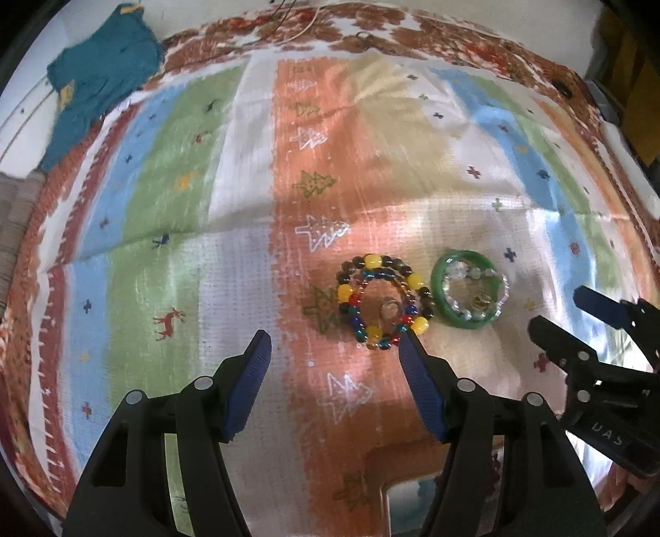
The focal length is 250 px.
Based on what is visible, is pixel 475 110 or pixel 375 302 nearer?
pixel 375 302

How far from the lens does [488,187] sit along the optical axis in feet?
0.80

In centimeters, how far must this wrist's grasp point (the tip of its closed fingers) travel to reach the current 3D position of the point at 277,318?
7.1

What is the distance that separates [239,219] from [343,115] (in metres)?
0.20

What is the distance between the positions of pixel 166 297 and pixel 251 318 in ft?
0.27

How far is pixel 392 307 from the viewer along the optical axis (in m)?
0.20

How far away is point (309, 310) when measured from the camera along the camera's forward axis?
7.62 inches

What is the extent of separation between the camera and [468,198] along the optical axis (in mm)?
226

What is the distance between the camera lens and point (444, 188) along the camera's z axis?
231 mm

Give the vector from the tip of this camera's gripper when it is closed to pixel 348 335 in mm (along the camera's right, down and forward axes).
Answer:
(11, 13, 58)

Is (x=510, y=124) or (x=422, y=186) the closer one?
(x=422, y=186)

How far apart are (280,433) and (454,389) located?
0.14 metres

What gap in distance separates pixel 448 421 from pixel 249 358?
0.08m

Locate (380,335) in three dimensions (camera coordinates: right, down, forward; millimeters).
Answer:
(35, 49, 190)

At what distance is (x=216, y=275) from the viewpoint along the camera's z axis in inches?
7.62

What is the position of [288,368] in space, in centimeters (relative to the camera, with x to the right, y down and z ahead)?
(-3.3, 6.9, 17.3)

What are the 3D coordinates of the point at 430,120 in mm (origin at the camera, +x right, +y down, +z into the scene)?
(133, -210, 288)

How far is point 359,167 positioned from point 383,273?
11.8 cm

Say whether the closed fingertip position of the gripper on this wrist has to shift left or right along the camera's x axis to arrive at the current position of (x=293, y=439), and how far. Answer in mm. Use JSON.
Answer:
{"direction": "left", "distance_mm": 29}

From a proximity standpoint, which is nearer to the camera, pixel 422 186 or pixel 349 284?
pixel 349 284

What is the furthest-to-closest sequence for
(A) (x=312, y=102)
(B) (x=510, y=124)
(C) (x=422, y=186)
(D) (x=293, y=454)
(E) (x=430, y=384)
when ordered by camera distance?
(B) (x=510, y=124) → (A) (x=312, y=102) → (C) (x=422, y=186) → (D) (x=293, y=454) → (E) (x=430, y=384)

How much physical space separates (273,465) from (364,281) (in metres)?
0.16

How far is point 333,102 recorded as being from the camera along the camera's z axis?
294 millimetres

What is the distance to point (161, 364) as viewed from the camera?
165mm

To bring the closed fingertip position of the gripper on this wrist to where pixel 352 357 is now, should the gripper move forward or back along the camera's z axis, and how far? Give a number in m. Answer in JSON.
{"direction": "forward", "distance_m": 0.052}

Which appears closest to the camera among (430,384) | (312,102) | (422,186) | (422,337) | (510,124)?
(430,384)

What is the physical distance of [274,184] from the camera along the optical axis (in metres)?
0.24
